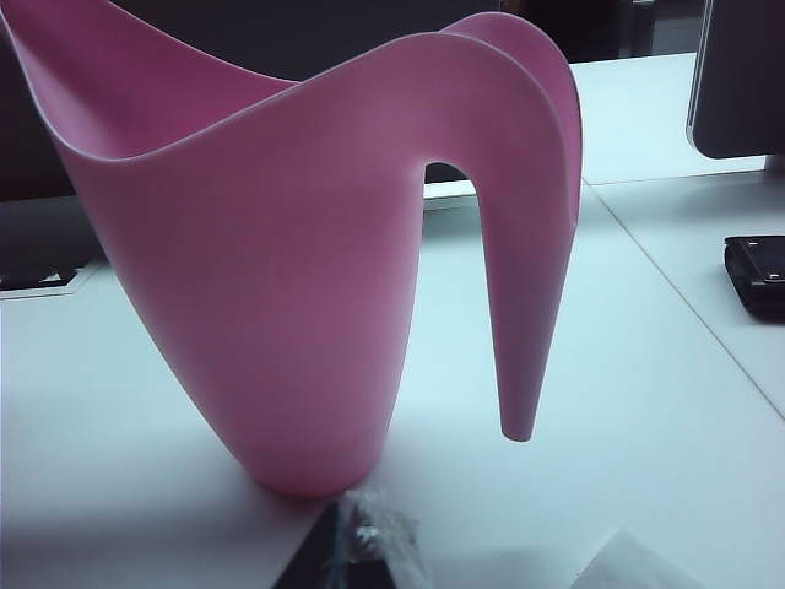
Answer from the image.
Relative to my gripper, is the smooth pink plastic watering can near [308, 258] on the left or the right? -> Left
How far is it, along the gripper's heading, from the fingertips to the smooth pink plastic watering can near [308, 258]? Roughly is fine. -> 0.10 metres
